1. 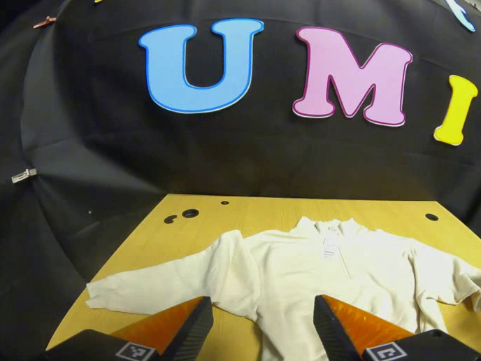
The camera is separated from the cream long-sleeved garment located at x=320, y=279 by 0.389 meters.
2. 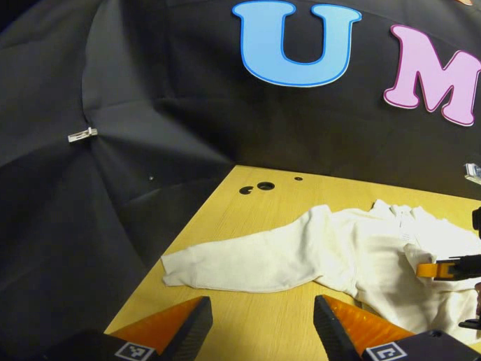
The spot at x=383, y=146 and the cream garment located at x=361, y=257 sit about 0.415 meters from each other.
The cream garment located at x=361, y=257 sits 0.376 meters from the camera.
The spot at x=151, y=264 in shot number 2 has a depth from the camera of 0.723 meters.
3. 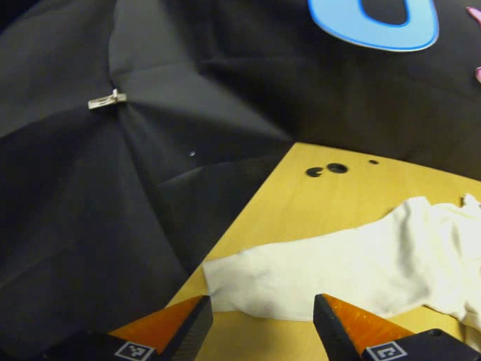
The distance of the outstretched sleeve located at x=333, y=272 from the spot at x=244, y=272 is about 0.116 meters.
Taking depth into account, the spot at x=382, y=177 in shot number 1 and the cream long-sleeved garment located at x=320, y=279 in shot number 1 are 0.455 meters apart.
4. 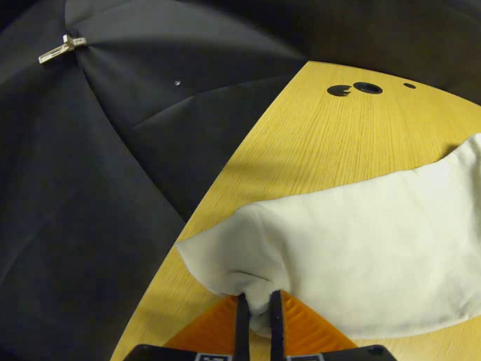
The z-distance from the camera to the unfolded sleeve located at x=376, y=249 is 0.144 meters.
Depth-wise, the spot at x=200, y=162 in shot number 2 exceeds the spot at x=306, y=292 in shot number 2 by 0.478 meters.
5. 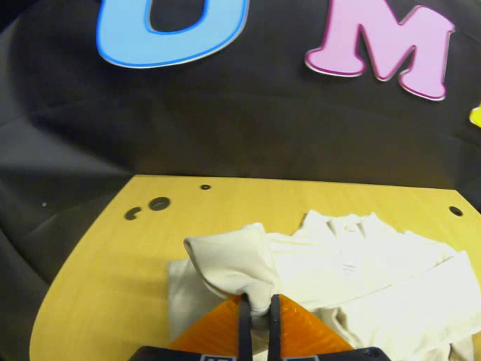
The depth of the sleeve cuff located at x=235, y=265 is 0.164 meters.
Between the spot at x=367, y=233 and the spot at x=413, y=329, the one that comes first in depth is the spot at x=413, y=329.
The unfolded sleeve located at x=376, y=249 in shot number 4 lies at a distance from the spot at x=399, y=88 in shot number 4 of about 0.396 meters.
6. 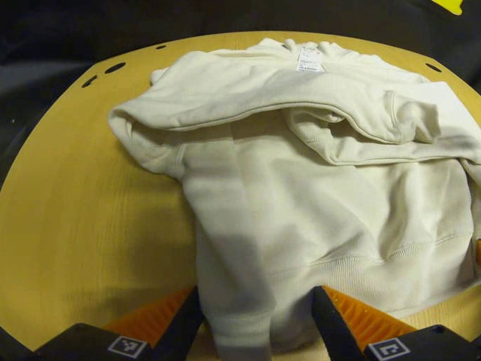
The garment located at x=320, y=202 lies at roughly 0.157 meters from the camera.
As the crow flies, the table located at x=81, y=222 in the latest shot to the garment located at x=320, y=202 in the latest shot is 0.224 meters.
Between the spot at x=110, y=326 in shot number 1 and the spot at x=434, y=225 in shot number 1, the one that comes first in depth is the spot at x=110, y=326 in shot number 1.
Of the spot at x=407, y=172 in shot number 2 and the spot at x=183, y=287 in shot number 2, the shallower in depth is the spot at x=183, y=287 in shot number 2.
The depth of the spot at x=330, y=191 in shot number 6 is 0.163 meters.
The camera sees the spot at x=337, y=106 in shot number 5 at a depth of 0.401 meters.
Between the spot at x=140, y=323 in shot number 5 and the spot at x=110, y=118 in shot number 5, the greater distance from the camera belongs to the spot at x=110, y=118 in shot number 5.
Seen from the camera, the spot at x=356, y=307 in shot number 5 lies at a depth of 0.244 meters.
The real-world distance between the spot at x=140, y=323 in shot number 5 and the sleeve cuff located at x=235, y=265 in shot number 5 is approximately 0.224 meters.
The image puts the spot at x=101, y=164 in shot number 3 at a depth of 0.470 meters.
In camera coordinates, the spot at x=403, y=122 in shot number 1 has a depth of 0.507 meters.
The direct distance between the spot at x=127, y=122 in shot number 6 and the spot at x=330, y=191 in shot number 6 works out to 0.199 meters.
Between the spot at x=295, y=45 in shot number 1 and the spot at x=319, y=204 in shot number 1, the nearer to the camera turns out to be the spot at x=295, y=45 in shot number 1.
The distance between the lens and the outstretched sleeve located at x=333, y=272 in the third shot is 0.249 meters.
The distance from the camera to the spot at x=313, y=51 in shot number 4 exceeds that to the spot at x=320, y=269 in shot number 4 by 0.280 meters.
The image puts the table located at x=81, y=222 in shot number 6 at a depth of 0.182 meters.
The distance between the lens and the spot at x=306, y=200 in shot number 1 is 0.744 meters.
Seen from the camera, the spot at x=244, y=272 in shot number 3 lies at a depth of 0.260 meters.
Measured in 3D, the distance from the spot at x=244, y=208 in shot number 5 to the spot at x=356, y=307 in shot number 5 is 0.322 meters.
